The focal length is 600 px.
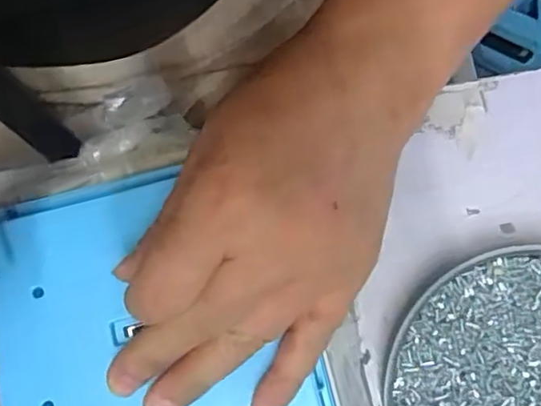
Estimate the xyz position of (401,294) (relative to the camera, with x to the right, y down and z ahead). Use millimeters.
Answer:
(63, 44, 289)

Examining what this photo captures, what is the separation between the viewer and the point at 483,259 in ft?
0.928

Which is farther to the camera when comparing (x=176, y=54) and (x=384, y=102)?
(x=176, y=54)

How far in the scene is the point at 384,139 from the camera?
215mm

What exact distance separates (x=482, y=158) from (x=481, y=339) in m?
0.089

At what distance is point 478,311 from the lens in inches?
10.92

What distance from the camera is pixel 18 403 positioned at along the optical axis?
0.770ft

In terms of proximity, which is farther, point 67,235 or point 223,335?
point 67,235

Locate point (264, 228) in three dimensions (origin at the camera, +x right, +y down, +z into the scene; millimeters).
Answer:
(-2, 8, 188)

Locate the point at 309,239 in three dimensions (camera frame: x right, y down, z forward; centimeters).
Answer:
(1.3, 1.2, 19.3)

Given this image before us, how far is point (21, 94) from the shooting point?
35.3 cm

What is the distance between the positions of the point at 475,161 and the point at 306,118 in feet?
0.459

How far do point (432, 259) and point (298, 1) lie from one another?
0.191 m

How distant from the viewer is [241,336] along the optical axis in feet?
0.684

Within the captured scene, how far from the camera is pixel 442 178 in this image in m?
0.303

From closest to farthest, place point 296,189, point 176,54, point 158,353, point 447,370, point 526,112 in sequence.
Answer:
1. point 296,189
2. point 158,353
3. point 447,370
4. point 526,112
5. point 176,54

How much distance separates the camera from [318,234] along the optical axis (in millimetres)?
194

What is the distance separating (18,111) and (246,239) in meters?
0.226

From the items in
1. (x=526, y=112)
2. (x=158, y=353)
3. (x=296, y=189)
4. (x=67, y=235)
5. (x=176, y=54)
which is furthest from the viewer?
(x=176, y=54)

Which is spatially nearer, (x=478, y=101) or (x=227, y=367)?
(x=227, y=367)

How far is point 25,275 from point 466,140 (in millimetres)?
216

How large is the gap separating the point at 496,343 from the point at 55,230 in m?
0.202

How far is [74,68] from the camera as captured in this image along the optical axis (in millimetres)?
357
